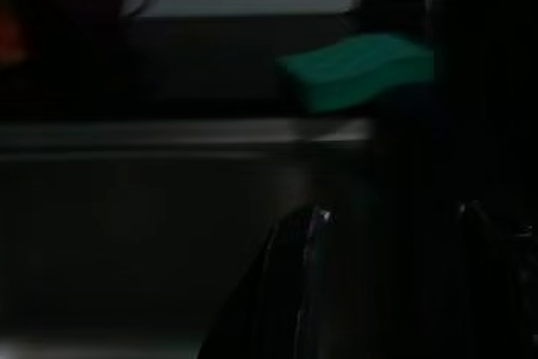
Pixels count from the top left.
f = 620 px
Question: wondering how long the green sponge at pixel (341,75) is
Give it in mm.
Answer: Around 99 millimetres long.

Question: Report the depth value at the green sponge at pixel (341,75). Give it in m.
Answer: Roughly 0.443 metres from the viewpoint.

